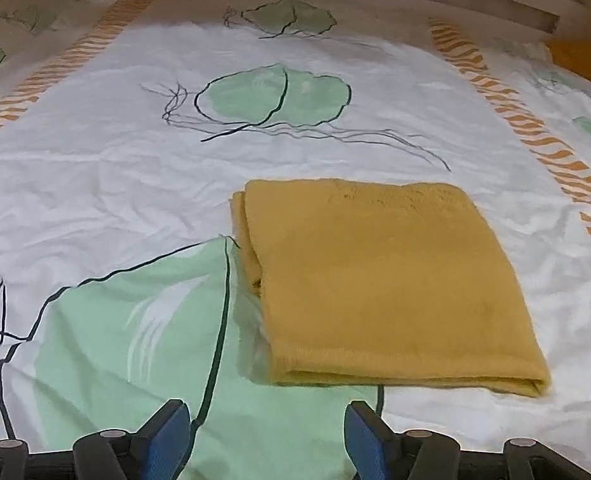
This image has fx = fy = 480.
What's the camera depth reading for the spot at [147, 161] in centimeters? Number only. 50
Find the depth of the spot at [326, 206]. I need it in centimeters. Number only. 40
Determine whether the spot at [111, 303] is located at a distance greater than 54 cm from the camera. no
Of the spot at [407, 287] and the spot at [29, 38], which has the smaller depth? spot at [407, 287]
